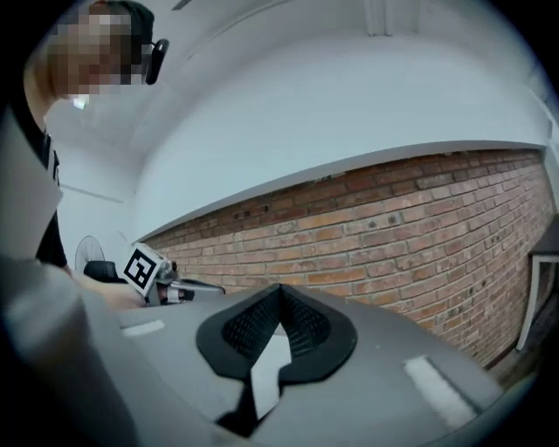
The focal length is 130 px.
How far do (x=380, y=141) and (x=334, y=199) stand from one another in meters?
0.283

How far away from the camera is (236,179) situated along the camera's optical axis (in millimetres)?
577

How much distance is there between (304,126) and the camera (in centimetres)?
48.5

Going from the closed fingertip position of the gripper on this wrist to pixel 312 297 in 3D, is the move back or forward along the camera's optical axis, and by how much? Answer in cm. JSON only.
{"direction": "back", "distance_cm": 2.3}

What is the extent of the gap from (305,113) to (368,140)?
0.306 metres

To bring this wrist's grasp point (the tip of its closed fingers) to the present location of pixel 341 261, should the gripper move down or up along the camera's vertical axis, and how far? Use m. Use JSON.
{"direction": "down", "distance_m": 0.108}

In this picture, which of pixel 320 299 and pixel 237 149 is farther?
pixel 237 149

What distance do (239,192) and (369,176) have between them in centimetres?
56.6

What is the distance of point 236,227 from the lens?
71.2 centimetres

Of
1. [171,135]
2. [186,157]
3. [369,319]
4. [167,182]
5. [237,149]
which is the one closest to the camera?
[369,319]

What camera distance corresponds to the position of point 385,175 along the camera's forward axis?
46.1 cm

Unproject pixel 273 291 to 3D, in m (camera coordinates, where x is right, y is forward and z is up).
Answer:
(-0.006, 0.096, -0.055)

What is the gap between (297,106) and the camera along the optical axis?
1.697 ft

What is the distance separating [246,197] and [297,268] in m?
0.408

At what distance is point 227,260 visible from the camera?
70.3 centimetres

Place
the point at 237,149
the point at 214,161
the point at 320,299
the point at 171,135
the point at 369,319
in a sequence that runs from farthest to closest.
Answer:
1. the point at 171,135
2. the point at 214,161
3. the point at 237,149
4. the point at 320,299
5. the point at 369,319

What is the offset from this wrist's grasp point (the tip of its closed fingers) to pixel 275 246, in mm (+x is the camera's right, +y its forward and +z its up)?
(-23, 498, -66)

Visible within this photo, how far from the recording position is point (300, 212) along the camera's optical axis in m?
0.583

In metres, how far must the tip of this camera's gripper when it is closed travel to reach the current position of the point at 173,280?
0.213

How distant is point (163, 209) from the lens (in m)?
0.882

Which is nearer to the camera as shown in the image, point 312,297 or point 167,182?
point 312,297

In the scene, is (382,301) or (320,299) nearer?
(320,299)

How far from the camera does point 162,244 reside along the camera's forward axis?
3.607ft

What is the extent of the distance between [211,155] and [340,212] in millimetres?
777

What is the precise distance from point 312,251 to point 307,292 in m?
0.464

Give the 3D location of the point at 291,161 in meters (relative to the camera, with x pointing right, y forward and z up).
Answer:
(0.036, 0.481, 0.227)

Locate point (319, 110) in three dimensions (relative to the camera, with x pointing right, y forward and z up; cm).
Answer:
(16.4, 46.9, 48.6)
